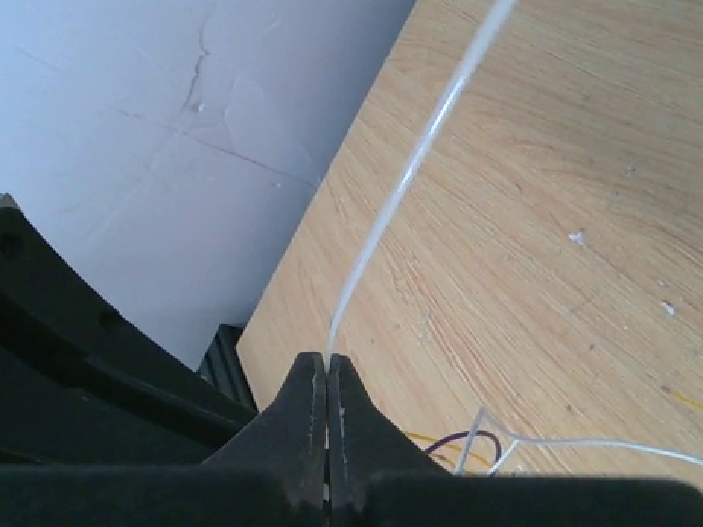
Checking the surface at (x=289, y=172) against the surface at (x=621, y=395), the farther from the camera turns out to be the surface at (x=289, y=172).
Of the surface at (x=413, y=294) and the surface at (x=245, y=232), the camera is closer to the surface at (x=413, y=294).
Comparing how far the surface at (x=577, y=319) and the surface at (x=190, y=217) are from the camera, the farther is the surface at (x=190, y=217).
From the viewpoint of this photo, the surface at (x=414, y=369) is 41.4 centimetres away.
